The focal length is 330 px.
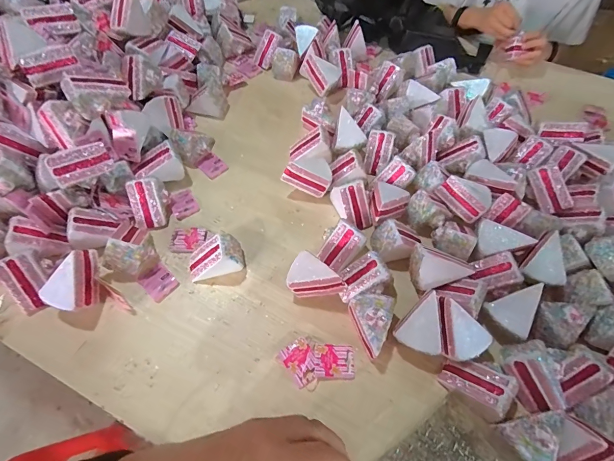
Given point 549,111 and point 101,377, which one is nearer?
point 101,377

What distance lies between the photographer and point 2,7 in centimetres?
74.7

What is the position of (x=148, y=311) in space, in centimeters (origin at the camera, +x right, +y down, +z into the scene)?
(-26.2, 13.3, 54.1)

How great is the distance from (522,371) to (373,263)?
26.3cm

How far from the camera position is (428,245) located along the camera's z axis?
0.624 meters

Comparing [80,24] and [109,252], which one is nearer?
[109,252]

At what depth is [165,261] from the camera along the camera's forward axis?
23.17 inches

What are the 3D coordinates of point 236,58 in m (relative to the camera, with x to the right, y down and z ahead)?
(-0.197, -0.479, 0.914)

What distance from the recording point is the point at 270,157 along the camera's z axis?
2.397 ft

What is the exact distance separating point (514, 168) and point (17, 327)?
3.031ft

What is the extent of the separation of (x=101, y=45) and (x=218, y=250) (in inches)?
23.06

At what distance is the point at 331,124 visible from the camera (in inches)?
28.47

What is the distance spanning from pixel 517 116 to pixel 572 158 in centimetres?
17.0

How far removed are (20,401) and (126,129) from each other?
1.165 meters

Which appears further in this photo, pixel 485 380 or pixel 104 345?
pixel 104 345

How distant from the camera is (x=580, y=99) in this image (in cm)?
92.1

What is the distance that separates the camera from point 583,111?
88.4 cm

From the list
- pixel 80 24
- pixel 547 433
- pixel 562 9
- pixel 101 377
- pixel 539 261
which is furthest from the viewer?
pixel 562 9

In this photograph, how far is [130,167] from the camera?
65.0 centimetres

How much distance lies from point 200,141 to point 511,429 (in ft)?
2.326

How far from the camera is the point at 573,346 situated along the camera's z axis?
18.91 inches

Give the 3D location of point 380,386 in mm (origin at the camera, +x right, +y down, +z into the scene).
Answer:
(110, 234, 492)

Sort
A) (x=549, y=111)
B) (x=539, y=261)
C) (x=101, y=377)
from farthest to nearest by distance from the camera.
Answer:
(x=549, y=111)
(x=539, y=261)
(x=101, y=377)
